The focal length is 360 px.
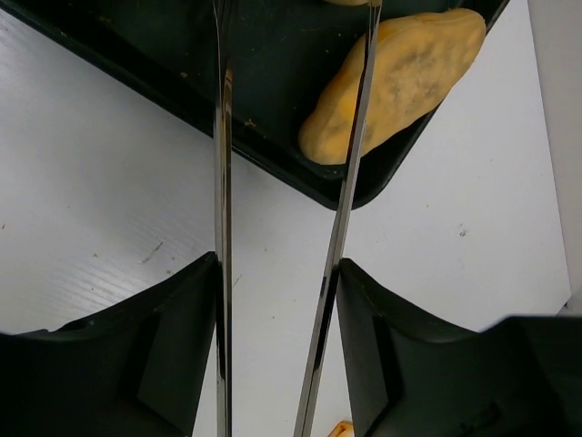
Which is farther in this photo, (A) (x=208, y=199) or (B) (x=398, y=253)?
(B) (x=398, y=253)

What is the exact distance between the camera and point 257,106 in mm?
201

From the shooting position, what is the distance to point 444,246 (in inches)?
14.74

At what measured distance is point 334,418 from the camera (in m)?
0.415

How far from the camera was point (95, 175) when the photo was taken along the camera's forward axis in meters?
0.175

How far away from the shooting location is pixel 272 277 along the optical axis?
0.266 metres

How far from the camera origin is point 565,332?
0.109 ft

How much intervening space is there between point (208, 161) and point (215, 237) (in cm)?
4.9

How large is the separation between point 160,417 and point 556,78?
0.401 metres

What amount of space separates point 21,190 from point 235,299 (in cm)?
14.5

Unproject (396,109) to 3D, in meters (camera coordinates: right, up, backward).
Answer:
(0.061, 0.065, -0.206)

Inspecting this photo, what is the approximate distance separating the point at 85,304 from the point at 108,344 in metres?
0.165

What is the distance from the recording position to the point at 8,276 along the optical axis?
17.4 centimetres

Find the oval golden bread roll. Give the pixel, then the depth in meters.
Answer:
[400, 82], 0.196 meters

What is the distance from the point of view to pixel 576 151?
1.236 ft

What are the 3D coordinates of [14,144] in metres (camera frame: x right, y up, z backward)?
(-0.120, 0.034, -0.153)

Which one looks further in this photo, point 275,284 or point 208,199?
point 275,284

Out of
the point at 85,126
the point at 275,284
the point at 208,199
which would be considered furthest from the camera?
the point at 275,284

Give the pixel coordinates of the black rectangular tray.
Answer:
(119, 55)
